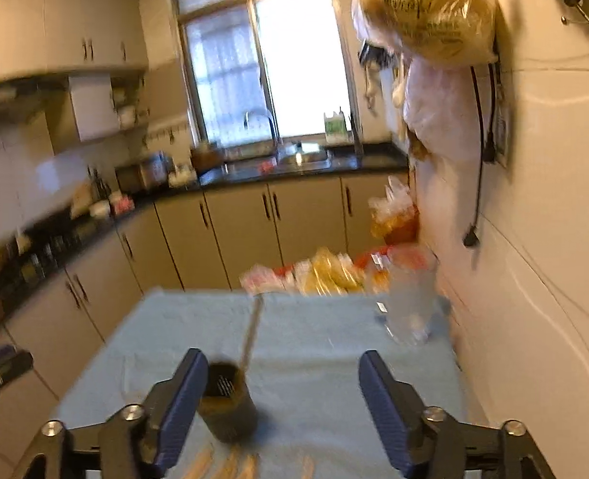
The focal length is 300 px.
Q: Locate a leaning chopstick and estimate the distance from the camera (inches).
A: column 251, row 329, 21.3 inches
Q: Can you tell how far the point at column 302, row 268 is from the camera in inches? Reply in plain English.
A: It's about 38.0 inches away.
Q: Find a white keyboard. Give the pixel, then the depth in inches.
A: I can't see the white keyboard here.
Q: How far would I have to move to get from the point at column 325, row 340 to the point at column 402, row 353 in a straight line in inches? Reply in plain English.
A: It's about 5.3 inches.
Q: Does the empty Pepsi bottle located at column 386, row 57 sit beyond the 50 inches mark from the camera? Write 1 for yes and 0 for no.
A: No empty Pepsi bottle in view, so I can't say.
